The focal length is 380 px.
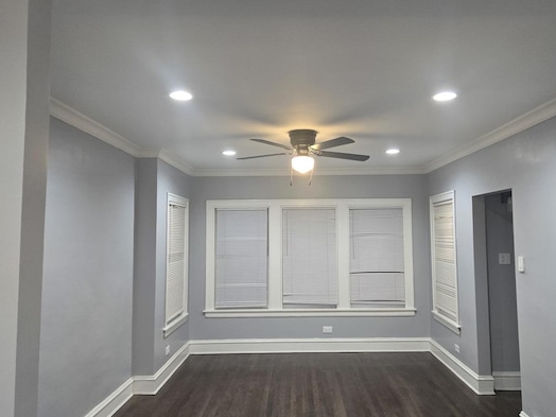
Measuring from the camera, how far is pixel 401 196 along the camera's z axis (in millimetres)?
5619

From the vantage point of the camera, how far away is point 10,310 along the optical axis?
114 cm

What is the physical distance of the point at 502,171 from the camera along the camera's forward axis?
3.44m

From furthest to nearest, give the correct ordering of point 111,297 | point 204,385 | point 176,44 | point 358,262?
point 358,262
point 204,385
point 111,297
point 176,44

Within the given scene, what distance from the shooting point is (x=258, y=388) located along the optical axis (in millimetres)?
4237

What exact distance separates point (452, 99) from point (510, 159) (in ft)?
3.72

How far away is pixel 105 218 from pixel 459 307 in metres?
3.98

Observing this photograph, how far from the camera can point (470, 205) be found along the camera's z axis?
4058 millimetres

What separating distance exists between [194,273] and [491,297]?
12.9 feet

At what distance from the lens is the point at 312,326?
560 centimetres

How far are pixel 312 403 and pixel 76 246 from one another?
105 inches

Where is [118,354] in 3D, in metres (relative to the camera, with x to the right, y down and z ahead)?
(-1.60, 1.47, 3.87)

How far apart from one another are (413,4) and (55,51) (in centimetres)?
176

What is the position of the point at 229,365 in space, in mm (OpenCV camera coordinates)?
(-638, 2095, 5063)

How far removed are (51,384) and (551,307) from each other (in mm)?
3747

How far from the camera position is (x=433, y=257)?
5.34 meters

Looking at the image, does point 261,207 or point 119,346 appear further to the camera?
point 261,207

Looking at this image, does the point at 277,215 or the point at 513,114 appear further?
the point at 277,215

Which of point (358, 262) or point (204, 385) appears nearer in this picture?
point (204, 385)

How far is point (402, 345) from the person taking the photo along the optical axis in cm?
546

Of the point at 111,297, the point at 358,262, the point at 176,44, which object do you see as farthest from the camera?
the point at 358,262

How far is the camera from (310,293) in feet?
18.6

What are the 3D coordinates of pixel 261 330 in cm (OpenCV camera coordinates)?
(-24, 181, 562)
